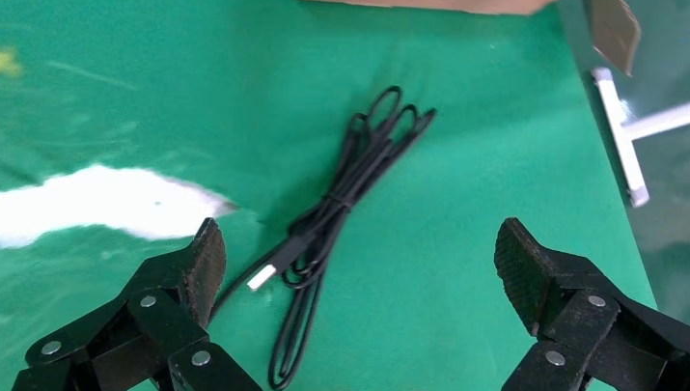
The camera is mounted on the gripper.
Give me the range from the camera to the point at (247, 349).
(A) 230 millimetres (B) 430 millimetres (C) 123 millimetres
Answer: A
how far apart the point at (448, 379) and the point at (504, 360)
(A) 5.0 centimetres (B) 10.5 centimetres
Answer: A
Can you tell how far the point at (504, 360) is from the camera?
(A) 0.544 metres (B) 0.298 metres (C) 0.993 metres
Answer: B
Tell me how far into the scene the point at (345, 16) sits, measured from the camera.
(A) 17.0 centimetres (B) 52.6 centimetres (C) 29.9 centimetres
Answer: C
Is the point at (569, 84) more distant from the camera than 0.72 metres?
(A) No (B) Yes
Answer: A
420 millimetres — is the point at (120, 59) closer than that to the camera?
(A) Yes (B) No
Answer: A
